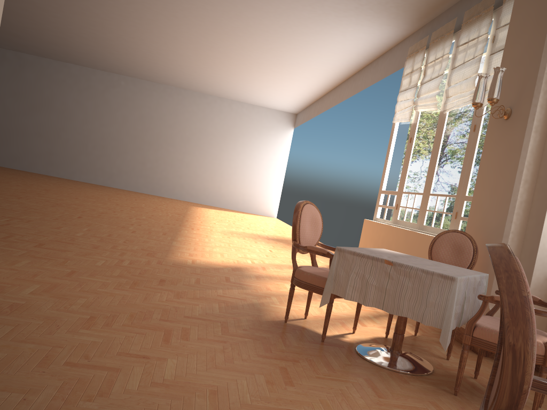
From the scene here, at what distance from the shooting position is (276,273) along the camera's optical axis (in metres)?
5.69

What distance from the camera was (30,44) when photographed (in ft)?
48.1

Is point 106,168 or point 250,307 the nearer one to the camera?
point 250,307

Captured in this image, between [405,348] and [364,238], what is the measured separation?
13.9 ft

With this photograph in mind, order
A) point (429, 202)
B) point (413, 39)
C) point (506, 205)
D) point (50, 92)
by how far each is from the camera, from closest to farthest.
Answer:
point (506, 205) → point (429, 202) → point (413, 39) → point (50, 92)

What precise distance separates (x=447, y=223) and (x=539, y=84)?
2.20 metres

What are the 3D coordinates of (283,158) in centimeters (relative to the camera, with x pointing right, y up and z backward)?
(37, 196, -1789)

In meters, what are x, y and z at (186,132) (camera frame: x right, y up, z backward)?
(-3.19, 2.88, -17.32)

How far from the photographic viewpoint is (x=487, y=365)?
347cm

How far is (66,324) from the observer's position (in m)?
2.63

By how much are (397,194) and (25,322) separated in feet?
18.4

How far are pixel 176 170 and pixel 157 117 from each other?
1.98m

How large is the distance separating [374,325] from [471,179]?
2219 mm

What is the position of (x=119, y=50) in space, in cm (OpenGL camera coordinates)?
(-430, 447, -1321)

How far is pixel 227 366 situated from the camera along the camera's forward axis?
2485 millimetres

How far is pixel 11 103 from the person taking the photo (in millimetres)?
16391

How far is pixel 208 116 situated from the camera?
57.0 feet

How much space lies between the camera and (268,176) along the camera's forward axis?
1786 centimetres

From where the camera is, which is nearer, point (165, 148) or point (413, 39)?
point (413, 39)

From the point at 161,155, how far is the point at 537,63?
1491 centimetres

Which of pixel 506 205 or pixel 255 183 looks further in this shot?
pixel 255 183

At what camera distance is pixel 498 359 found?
1.18m

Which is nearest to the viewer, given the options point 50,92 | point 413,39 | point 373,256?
point 373,256
